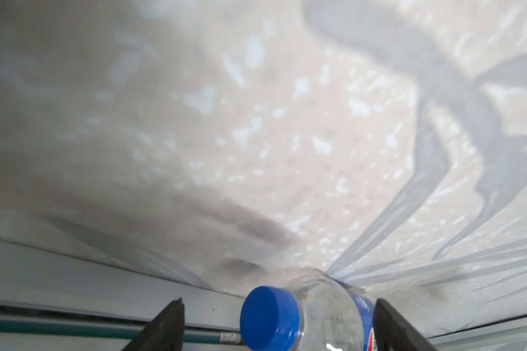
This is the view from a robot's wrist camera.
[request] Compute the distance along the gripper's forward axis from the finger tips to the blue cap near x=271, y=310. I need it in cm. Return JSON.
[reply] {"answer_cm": 1.5}
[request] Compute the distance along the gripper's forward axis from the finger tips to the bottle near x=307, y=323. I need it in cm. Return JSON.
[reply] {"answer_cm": 1.7}
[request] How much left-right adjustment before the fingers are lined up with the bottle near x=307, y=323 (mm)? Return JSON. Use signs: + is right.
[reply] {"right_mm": 17}
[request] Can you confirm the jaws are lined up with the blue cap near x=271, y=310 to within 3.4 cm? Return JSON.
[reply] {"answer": true}
